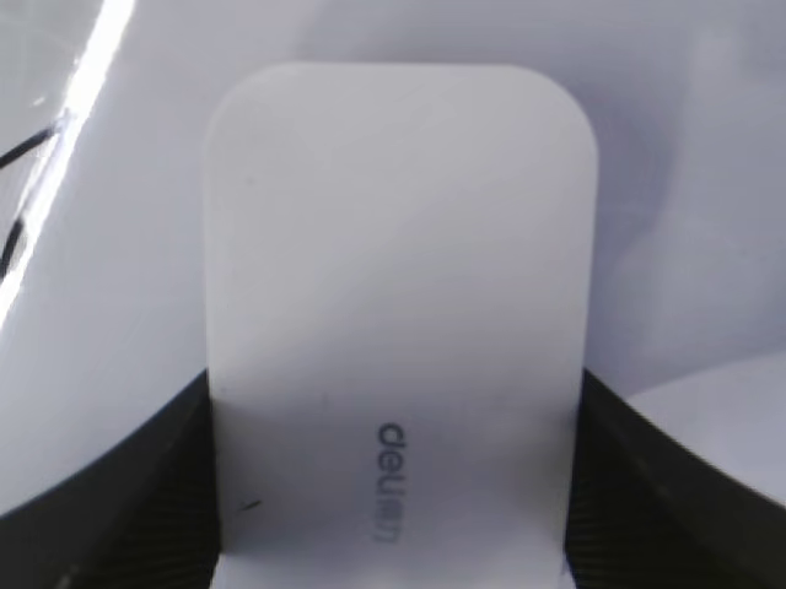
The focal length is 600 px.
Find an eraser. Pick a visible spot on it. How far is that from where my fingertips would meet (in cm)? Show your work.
Where the fingertips would meet: pixel (389, 398), depth ≈ 12.1 cm
Eraser: pixel (399, 308), depth ≈ 9.5 cm
Forward = object depth - fingertip depth = 9.5 - 12.1 = -2.6 cm
Right of the fingertips ≈ 0.2 cm
Down from the fingertips ≈ -2.0 cm
Straight-line distance = √(forward² + right² + down²) = √((-2.6)² + 0.2² + (-2.0)²) = 3.3 cm
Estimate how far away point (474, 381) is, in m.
0.098
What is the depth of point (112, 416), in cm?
16.3
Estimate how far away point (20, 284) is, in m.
0.155
